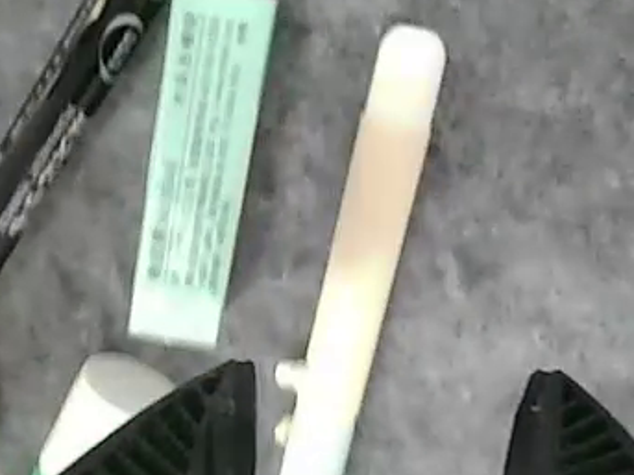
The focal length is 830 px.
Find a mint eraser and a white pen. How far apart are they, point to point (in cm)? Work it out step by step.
Mint eraser: at (202, 165), depth ~ 13.9 cm
White pen: at (348, 294), depth ~ 14.8 cm
Offset in the image plane ~ 3.3 cm
Depth offset = 14.8 - 13.9 = 0.9 cm
Total distance = sqrt(offset in the image plane**2 + depth offset**2) = sqrt(3.3**2 + 0.9**2) = 3.4 cm
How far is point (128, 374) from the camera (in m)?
0.161
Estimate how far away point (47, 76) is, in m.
0.143
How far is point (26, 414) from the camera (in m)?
0.169
